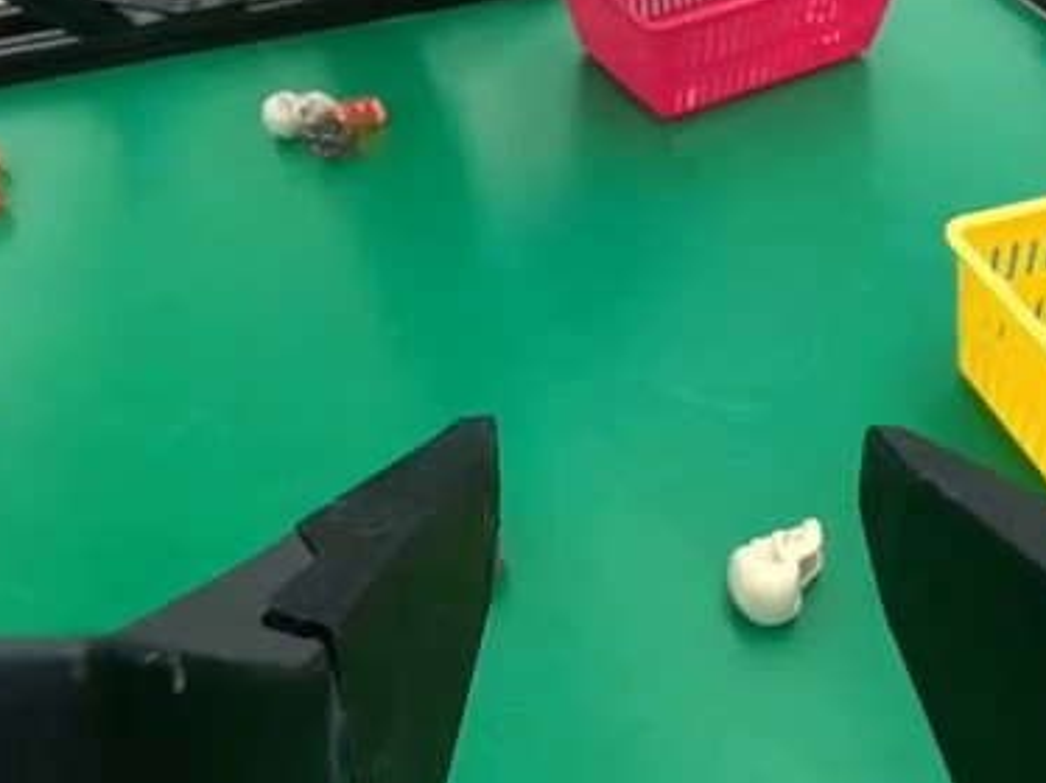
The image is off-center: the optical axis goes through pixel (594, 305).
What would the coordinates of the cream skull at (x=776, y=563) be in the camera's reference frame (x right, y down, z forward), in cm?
(4.6, 6.9, 24.5)
